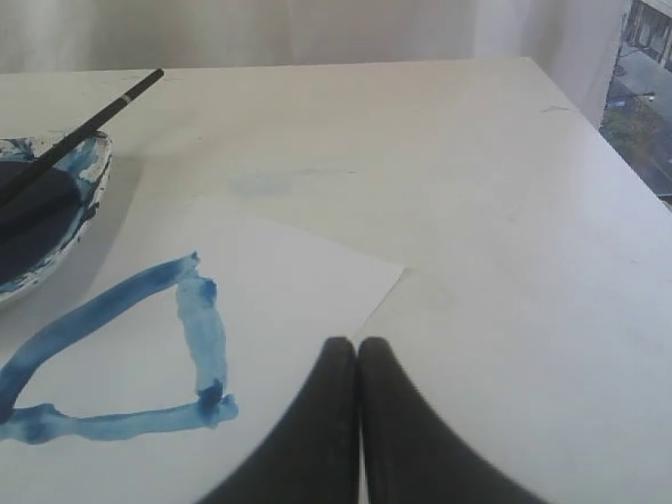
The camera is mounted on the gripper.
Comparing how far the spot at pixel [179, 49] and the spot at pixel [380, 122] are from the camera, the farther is the spot at pixel [179, 49].
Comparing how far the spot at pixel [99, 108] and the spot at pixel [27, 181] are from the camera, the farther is the spot at pixel [99, 108].
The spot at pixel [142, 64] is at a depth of 78.0 centimetres.
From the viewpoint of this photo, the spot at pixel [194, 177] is 48.3 centimetres away.
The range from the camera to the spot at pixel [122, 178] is 48.4 centimetres.
